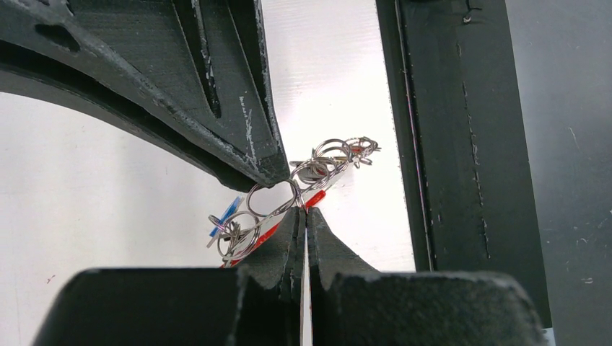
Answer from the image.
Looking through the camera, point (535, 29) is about 38.6 cm away.
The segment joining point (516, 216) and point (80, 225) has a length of 50.5 cm.
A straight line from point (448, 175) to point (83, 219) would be 42.5 cm long.
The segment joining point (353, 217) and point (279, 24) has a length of 24.5 cm.
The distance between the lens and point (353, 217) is 36.1 cm.
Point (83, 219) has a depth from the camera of 35.2 cm.
